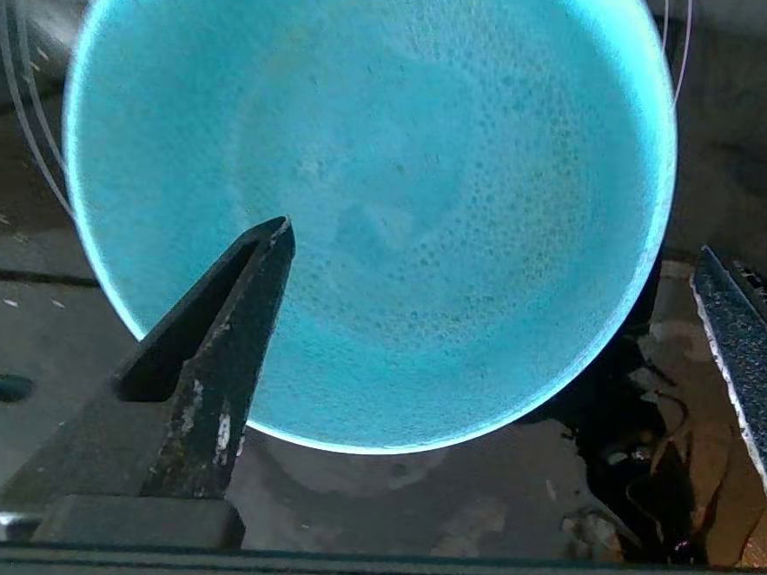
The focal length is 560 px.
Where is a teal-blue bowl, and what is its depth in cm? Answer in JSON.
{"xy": [369, 183], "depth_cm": 15.0}
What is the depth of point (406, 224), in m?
0.151
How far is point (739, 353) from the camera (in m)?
0.097
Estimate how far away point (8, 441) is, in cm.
16.8
